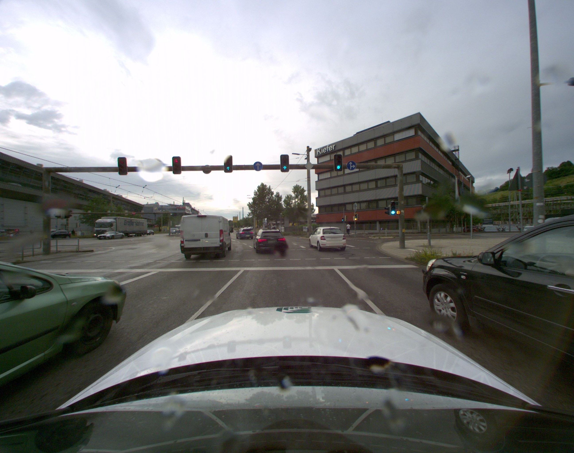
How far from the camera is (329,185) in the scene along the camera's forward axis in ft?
162

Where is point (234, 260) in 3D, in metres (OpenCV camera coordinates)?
(-2.61, 1.62, 9.94)

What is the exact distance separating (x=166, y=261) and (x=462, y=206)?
38693mm

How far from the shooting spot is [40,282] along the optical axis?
2244mm

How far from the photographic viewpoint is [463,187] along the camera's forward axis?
3290cm

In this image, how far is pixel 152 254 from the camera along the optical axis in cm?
1298

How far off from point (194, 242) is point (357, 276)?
7.60 meters

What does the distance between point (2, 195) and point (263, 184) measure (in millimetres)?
53985

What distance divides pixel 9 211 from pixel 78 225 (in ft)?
56.1

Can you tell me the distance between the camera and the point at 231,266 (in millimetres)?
8467

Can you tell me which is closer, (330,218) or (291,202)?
(291,202)

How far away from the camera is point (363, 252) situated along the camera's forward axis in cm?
1178

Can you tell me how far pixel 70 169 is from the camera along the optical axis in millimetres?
13084

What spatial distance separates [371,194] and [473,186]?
21559 mm

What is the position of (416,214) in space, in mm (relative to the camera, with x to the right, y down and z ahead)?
(21317, -1722, 36399)

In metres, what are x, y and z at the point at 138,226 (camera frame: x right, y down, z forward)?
(-35.90, 0.24, 50.46)

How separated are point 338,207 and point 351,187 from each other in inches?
201

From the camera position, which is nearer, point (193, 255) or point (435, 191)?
point (193, 255)

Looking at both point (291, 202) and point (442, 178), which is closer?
point (291, 202)

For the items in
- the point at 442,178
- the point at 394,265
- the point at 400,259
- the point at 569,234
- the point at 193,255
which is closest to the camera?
the point at 569,234

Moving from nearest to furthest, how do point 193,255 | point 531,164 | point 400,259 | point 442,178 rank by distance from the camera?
point 531,164, point 400,259, point 193,255, point 442,178

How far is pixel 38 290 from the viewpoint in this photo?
2203 mm

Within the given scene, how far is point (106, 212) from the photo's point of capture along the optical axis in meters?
53.1
